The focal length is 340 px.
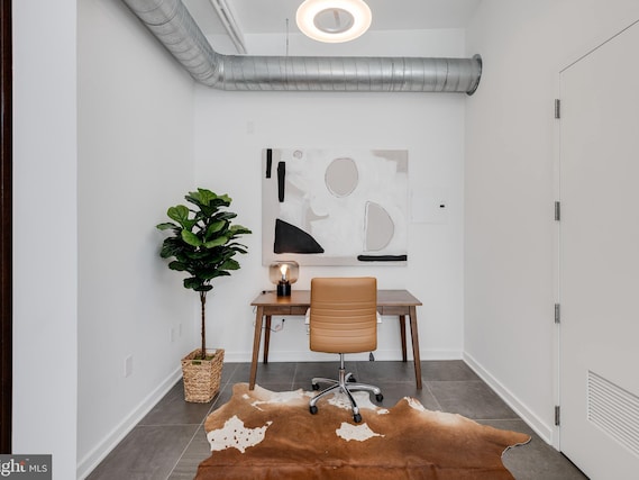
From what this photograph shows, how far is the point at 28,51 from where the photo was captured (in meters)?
0.91

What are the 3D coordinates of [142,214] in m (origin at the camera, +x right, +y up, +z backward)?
(-1.32, 0.19, -2.57)

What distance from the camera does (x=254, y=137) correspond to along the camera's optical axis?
3.56m

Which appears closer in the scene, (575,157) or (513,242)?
(575,157)

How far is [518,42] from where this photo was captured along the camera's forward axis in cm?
244

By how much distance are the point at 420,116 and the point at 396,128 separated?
0.91 feet

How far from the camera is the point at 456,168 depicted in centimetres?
351

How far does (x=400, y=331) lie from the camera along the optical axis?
3527 mm

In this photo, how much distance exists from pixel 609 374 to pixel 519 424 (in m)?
0.87

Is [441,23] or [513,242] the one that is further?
[441,23]

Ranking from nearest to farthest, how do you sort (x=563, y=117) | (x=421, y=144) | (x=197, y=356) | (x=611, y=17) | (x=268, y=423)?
(x=611, y=17), (x=563, y=117), (x=268, y=423), (x=197, y=356), (x=421, y=144)

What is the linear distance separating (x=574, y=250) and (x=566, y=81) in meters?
1.00

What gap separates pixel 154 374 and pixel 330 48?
3.48 meters

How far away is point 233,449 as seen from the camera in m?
2.06

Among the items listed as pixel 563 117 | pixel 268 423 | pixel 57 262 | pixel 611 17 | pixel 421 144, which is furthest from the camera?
pixel 421 144

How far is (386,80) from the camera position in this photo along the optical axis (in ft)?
10.2

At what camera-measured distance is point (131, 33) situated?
7.93ft

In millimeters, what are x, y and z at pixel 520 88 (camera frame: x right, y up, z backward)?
(1480, 1114, -2406)

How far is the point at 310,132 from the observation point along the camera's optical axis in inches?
140

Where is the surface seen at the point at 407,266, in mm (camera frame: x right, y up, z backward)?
(938, -285, -3539)

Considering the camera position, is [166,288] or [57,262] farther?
[166,288]

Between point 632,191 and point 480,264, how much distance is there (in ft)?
5.47

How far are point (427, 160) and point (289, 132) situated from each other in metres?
1.49
